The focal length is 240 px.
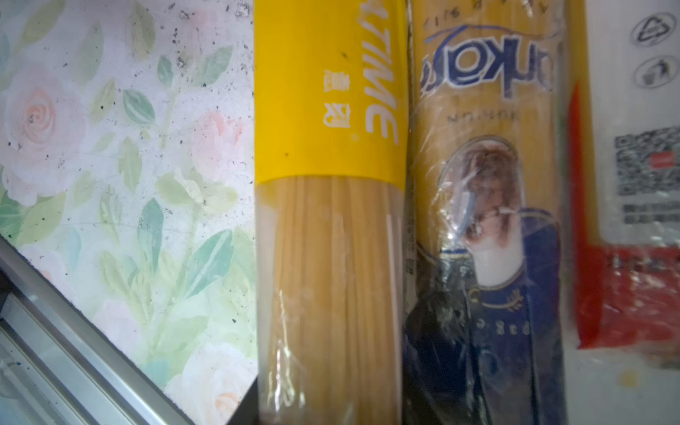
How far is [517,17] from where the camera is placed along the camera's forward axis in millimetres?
95

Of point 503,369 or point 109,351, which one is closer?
point 503,369

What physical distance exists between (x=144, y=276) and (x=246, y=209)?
3.67 inches

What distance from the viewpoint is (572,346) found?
11.6 centimetres

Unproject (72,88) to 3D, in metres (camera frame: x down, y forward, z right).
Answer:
(-0.104, 0.192, -0.211)

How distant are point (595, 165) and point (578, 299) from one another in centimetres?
5.6

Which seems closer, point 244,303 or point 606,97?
point 606,97

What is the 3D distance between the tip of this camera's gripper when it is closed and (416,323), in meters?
0.040

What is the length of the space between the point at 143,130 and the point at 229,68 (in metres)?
0.079

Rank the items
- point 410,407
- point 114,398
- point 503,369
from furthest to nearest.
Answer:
1. point 114,398
2. point 503,369
3. point 410,407

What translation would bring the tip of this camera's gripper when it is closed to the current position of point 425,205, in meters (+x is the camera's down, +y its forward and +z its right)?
(-0.058, 0.011, 0.042)

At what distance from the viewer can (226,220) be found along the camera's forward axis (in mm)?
159

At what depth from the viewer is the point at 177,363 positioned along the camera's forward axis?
0.541 ft

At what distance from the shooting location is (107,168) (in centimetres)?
18.2

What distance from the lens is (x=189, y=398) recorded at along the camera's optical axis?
0.162 meters

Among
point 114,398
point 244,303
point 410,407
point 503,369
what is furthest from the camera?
point 114,398

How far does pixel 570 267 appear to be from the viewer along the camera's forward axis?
115 mm

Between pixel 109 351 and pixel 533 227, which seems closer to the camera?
pixel 533 227

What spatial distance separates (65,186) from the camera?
0.191m

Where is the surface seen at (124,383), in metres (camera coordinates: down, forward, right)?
(0.110, 0.176, -0.156)

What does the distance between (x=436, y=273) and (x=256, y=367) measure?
0.124 meters

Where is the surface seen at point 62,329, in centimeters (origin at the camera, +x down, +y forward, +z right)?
(7.8, 19.0, -21.8)

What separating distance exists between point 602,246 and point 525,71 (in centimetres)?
7.5

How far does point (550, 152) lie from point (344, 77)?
0.092 m

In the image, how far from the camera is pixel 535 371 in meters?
0.091

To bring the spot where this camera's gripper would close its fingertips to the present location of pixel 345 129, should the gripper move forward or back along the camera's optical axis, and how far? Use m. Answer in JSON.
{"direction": "back", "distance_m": 0.023}

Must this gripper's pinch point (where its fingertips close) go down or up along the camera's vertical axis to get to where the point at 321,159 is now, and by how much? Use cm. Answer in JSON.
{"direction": "up", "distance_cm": 6.8}
